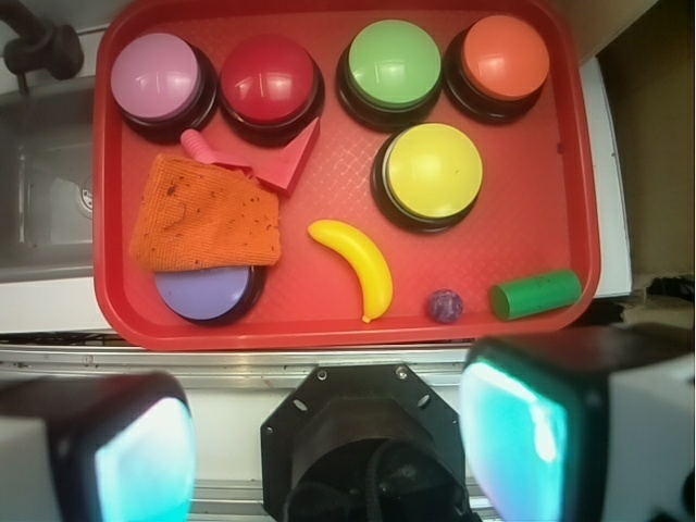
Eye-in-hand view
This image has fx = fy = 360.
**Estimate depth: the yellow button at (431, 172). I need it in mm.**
259

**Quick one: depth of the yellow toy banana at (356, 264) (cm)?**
27.9

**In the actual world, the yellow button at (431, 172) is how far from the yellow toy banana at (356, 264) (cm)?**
8.8

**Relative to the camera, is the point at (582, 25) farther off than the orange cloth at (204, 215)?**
Yes

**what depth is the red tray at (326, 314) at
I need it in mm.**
291

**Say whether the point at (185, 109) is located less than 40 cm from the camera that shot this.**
Yes

